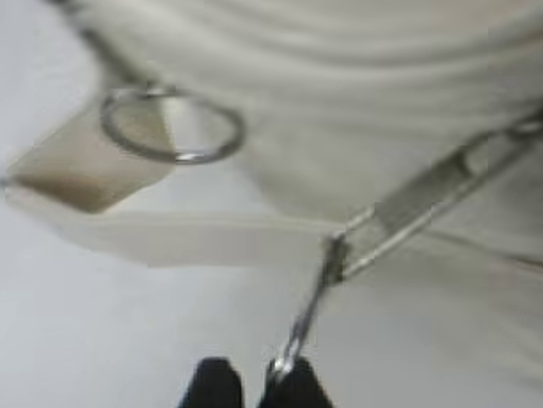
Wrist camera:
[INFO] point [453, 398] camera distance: 21.8 centimetres
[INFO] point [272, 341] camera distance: 24.7 centimetres
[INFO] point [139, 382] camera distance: 26.5 centimetres
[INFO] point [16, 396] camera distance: 28.8 centimetres
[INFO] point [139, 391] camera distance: 26.4 centimetres
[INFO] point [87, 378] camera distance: 27.5 centimetres
